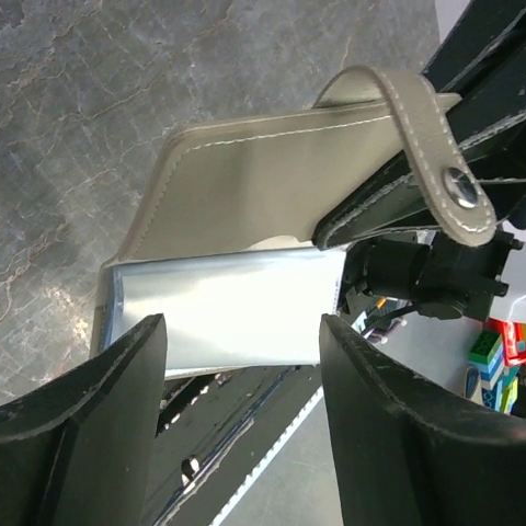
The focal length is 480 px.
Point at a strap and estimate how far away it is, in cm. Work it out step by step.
Pixel: (362, 84)
Edge pixels: (346, 69), (495, 214)
Size in the image = sqrt((495 - 346)^2 + (214 - 69)^2) = 208 px
True size: about 4.4 cm
Depth = focal length * true size / size in the image = 480 * 4.4 / 208 = 10.2 cm
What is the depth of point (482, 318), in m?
0.440
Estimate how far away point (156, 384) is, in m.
0.125
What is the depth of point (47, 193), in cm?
28.8
